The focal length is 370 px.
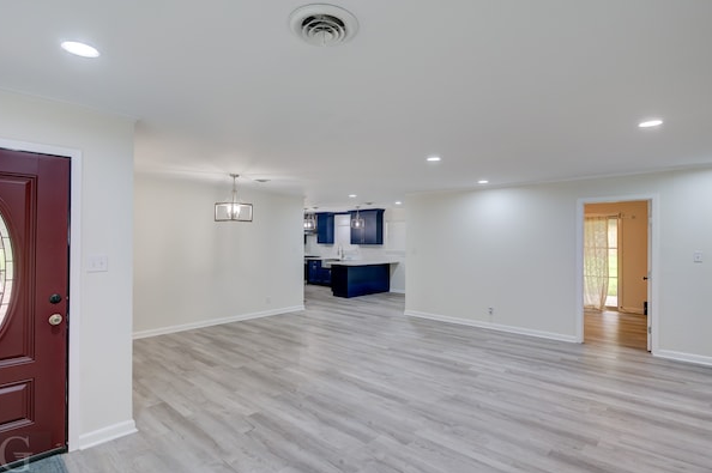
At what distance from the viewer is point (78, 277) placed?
268 centimetres

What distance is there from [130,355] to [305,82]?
94.8 inches

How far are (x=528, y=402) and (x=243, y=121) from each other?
11.5 feet

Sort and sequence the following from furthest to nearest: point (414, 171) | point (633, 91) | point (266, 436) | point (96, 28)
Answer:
point (414, 171)
point (266, 436)
point (633, 91)
point (96, 28)

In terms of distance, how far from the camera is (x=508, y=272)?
6071mm

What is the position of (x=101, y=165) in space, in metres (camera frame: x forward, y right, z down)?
(2.77, -1.85, -0.51)

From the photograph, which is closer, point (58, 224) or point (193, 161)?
point (58, 224)

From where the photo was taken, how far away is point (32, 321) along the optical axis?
2.53 m

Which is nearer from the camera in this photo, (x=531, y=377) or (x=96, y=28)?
(x=96, y=28)

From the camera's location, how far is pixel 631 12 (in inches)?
59.8

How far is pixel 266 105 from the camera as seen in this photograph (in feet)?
8.71

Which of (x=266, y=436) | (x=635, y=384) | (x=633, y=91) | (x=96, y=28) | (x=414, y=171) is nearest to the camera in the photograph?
(x=96, y=28)

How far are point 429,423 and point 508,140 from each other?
259 centimetres

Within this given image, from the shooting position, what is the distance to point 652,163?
431 cm

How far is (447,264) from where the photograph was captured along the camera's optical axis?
6.84 m

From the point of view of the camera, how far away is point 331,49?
1.87 meters

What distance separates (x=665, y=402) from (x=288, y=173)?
15.9 feet

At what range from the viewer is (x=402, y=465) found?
249cm

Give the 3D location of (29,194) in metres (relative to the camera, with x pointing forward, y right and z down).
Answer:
(2.51, -2.13, -0.27)

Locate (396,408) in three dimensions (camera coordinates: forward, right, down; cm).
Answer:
(332, 36, 153)

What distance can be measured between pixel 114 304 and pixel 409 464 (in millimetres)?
2405

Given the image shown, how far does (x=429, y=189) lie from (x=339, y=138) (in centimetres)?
366

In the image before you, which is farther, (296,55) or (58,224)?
(58,224)
